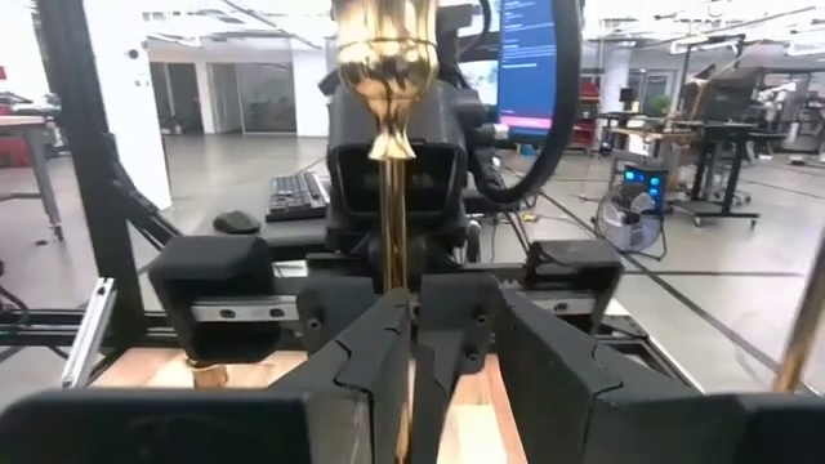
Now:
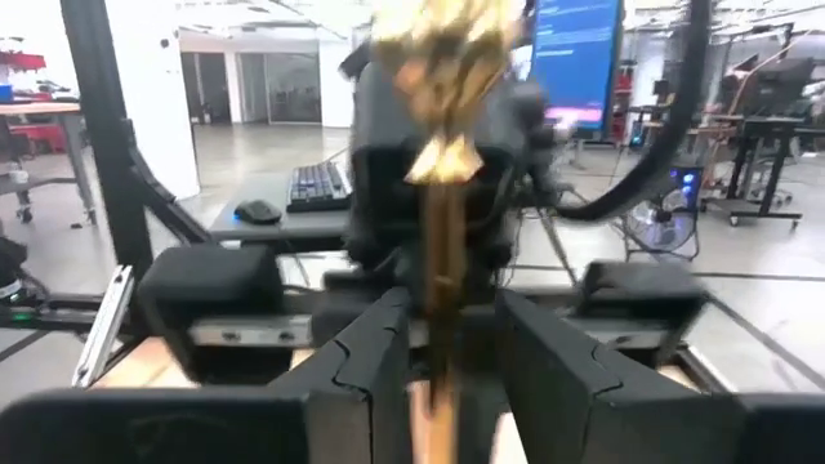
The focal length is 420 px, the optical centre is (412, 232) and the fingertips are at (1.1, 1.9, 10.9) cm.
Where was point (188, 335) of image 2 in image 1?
[191, 312]
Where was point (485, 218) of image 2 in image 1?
[442, 207]
